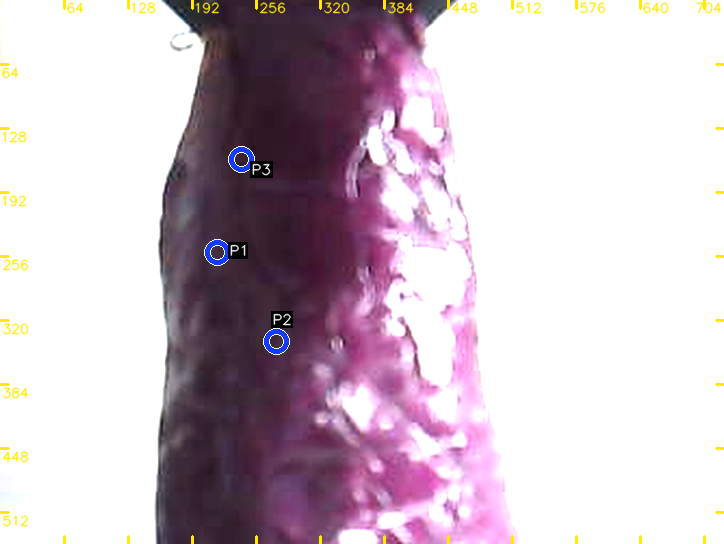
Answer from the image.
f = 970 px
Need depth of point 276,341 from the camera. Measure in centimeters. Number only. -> 9.0
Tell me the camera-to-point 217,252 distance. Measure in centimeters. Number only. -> 9.6
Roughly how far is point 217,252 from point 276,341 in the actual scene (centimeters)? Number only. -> 1.2
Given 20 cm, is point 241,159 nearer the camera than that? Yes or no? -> Yes
